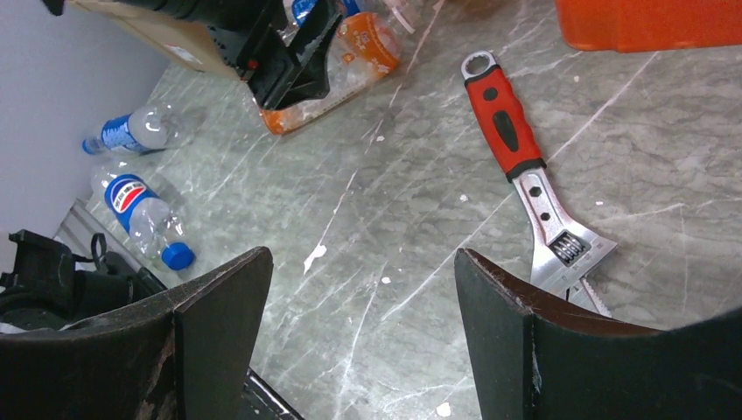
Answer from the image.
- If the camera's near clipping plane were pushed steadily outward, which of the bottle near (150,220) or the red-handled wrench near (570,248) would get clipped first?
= the red-handled wrench
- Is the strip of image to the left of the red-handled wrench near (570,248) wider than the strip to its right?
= yes
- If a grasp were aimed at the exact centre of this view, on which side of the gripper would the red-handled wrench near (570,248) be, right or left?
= right
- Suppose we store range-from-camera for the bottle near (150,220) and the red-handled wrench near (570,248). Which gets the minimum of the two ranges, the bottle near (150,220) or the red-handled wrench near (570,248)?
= the red-handled wrench
